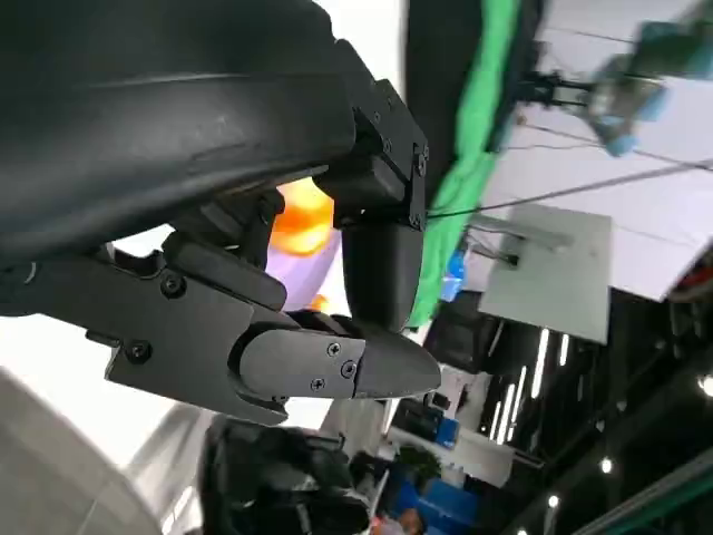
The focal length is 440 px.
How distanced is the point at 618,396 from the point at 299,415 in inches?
158.17

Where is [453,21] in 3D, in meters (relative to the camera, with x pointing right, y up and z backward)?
(0.112, 0.305, -0.533)

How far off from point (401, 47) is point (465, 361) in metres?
1.874

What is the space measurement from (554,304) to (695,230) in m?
1.112

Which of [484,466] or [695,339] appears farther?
[484,466]

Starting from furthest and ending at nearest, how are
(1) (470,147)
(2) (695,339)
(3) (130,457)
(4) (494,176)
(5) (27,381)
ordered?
1. (2) (695,339)
2. (4) (494,176)
3. (1) (470,147)
4. (3) (130,457)
5. (5) (27,381)

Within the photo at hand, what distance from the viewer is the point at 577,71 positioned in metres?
1.792

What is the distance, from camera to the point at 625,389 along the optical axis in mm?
3710

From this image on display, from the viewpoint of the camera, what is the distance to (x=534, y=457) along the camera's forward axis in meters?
5.125

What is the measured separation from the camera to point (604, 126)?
1153 mm

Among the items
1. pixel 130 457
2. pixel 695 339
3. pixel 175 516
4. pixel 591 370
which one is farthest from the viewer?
pixel 591 370

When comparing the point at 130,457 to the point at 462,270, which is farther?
the point at 462,270

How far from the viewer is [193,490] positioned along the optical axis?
0.372 m

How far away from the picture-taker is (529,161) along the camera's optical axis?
1.980 meters

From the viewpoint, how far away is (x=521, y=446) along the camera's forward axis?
521.9 centimetres

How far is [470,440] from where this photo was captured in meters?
5.383

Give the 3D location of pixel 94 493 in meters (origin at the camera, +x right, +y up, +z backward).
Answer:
(-0.791, -0.664, -1.280)

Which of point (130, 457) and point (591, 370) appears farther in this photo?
point (591, 370)

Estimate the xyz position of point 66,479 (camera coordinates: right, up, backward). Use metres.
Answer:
(-0.790, -0.565, -1.157)

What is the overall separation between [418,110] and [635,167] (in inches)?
63.62

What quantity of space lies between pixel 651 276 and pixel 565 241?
102.4 cm

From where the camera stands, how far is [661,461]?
3173mm

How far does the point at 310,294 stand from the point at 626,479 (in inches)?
157.25
